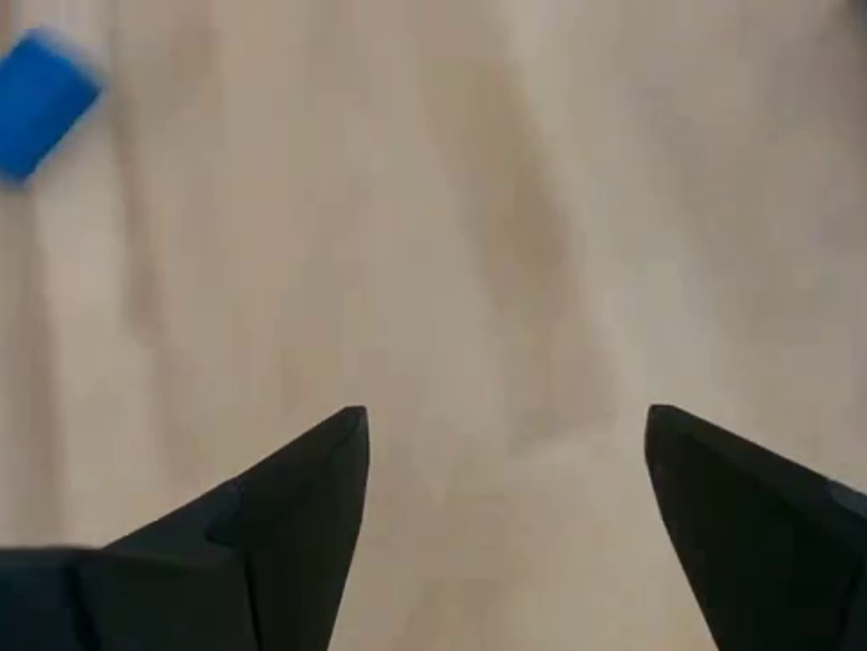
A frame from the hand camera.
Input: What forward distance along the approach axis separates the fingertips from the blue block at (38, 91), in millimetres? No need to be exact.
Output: 183
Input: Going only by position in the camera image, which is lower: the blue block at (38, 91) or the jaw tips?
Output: the jaw tips
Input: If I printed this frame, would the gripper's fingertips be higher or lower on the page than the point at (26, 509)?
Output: higher
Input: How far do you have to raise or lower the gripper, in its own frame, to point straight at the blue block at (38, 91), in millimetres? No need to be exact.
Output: 64 up
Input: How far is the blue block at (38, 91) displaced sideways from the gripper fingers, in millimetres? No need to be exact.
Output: 194 to the left
